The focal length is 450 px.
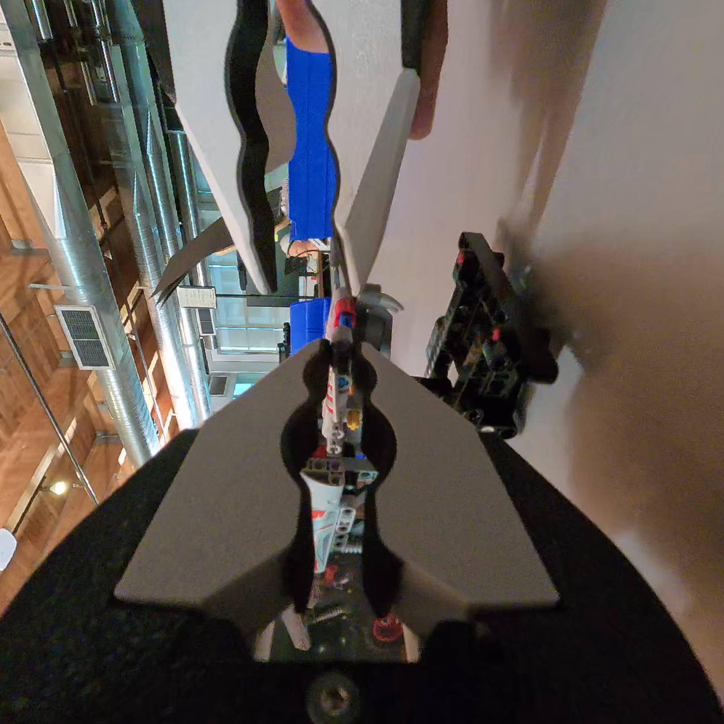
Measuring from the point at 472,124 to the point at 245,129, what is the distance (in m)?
0.13

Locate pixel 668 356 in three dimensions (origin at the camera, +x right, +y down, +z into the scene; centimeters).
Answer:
(6.7, 0.0, 10.3)

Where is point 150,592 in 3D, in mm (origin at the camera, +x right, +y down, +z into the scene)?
(-31, 34, 61)

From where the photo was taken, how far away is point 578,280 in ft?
0.45

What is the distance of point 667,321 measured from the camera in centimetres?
10.5

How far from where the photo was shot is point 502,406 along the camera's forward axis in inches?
6.34

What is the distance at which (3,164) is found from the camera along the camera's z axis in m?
3.61

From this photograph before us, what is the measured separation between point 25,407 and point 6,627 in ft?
16.88

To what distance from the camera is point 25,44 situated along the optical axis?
2909 mm

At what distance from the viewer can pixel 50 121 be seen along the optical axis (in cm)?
319.0

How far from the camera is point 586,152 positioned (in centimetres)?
13.8

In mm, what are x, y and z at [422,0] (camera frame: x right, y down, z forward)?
(14, -88, 119)

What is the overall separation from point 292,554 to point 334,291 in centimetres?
12.0

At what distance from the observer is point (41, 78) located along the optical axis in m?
3.09

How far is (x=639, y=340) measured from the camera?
0.370 ft
